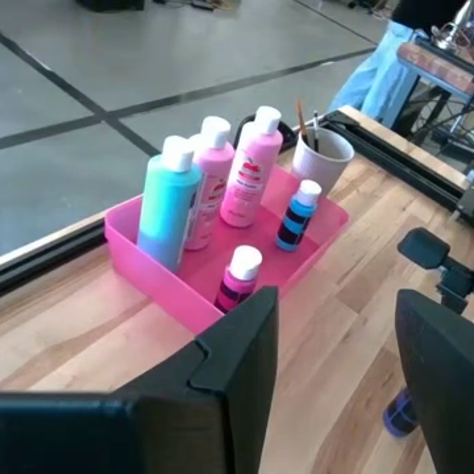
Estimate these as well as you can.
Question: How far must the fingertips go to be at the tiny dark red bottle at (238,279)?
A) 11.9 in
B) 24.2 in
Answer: A) 11.9 in

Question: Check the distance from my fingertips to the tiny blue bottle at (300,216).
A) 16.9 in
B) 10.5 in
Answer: A) 16.9 in

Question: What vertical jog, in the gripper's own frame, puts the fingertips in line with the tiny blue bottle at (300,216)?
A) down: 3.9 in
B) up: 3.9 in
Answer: A) down: 3.9 in

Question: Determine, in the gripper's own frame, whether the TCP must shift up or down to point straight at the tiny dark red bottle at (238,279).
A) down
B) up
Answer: A) down

